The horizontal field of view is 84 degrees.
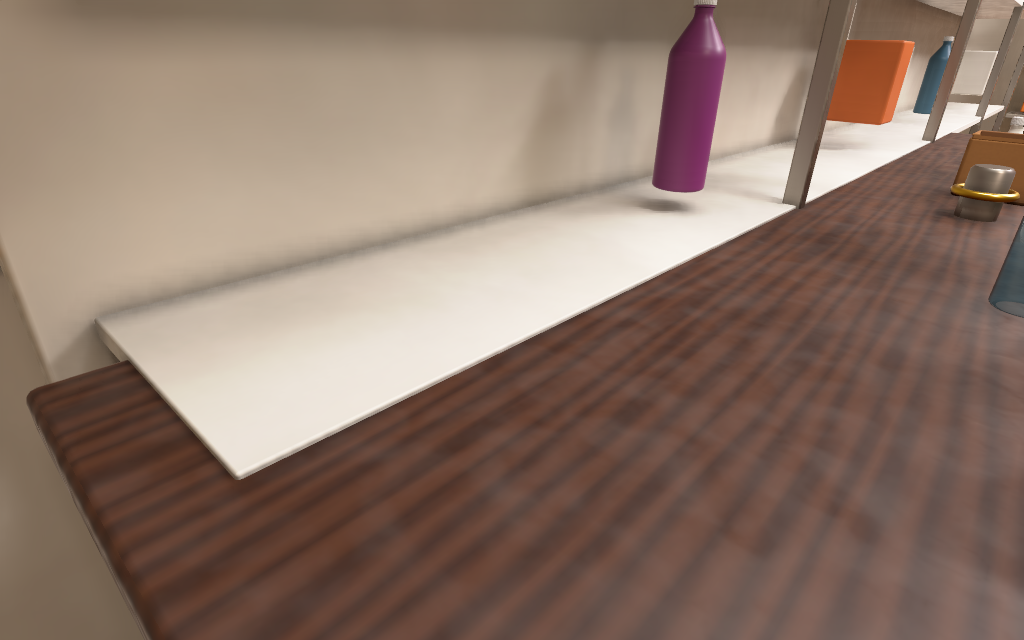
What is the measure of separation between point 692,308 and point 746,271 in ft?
0.53

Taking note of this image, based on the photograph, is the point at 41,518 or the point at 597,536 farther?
the point at 41,518

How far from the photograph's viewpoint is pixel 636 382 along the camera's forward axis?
49.1cm

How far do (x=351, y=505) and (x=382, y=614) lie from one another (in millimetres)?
82

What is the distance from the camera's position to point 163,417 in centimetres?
42.8

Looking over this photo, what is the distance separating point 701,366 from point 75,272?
0.60m

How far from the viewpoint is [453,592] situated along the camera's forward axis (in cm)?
29.8

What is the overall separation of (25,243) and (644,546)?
57.7 centimetres

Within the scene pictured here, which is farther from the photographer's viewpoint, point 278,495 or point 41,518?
point 41,518

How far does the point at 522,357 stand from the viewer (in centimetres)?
52.5

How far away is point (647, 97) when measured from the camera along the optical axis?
45.75 inches

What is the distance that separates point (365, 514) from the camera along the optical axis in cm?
34.6

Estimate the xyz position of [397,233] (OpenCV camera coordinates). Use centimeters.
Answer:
(-16.3, -12.3, 80.5)

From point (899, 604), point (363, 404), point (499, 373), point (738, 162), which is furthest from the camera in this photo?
point (738, 162)

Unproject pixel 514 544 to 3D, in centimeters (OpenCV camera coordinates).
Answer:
(0.1, 13.0, 32.8)

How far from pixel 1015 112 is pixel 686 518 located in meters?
5.14

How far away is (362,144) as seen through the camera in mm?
721

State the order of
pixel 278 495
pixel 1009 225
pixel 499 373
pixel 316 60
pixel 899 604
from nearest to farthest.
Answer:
pixel 899 604, pixel 278 495, pixel 499 373, pixel 316 60, pixel 1009 225

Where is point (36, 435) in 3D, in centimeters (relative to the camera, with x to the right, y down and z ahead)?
(-54.5, 13.2, 65.0)

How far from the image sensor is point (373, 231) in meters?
0.77

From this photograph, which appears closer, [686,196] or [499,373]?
[499,373]

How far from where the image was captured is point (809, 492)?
37.3 cm

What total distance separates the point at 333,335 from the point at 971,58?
394.5 cm
